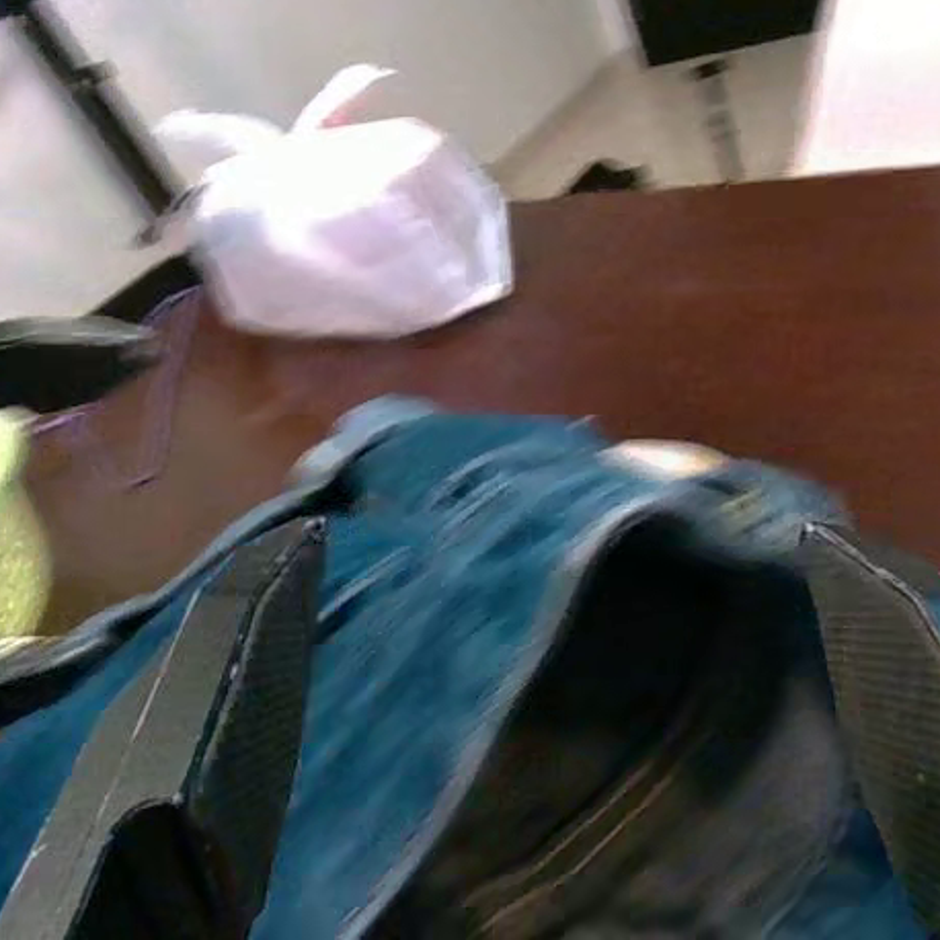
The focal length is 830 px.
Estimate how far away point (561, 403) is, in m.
0.42
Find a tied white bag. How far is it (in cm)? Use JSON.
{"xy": [364, 230], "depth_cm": 51.9}
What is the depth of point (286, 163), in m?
0.54
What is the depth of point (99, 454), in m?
0.63
